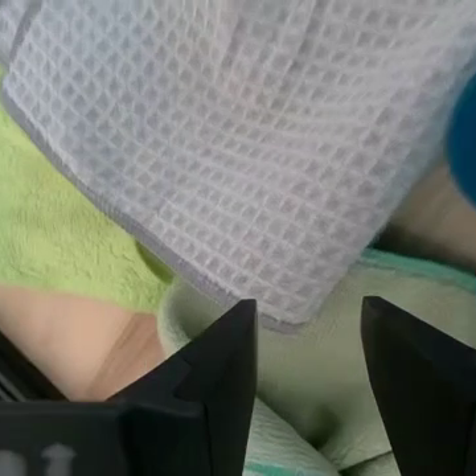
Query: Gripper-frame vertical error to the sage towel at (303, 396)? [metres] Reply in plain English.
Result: Shift 0.080m down.
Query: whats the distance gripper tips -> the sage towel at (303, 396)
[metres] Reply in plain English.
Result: Around 0.103m to the sage towel at (303, 396).
